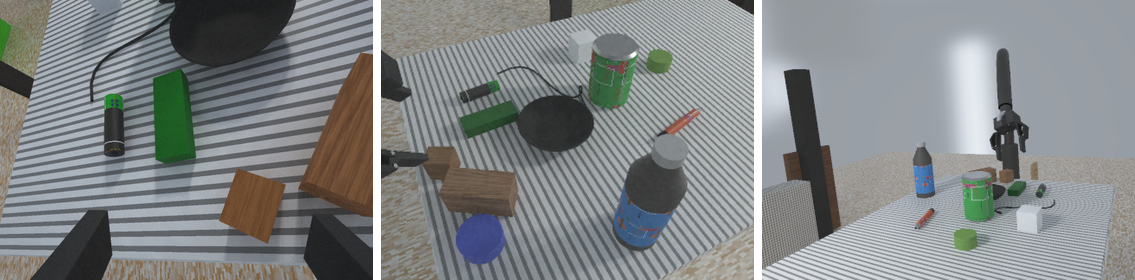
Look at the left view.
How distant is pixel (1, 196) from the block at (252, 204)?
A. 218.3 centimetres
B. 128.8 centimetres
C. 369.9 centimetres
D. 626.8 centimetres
A
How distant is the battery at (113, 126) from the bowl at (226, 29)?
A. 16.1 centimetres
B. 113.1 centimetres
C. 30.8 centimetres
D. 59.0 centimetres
A
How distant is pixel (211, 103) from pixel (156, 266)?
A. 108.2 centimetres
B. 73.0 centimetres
A
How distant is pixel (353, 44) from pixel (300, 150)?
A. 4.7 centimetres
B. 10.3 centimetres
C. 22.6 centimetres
B
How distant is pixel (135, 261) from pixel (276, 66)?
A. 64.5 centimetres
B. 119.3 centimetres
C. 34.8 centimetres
B
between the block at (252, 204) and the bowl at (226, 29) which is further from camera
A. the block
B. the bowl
B
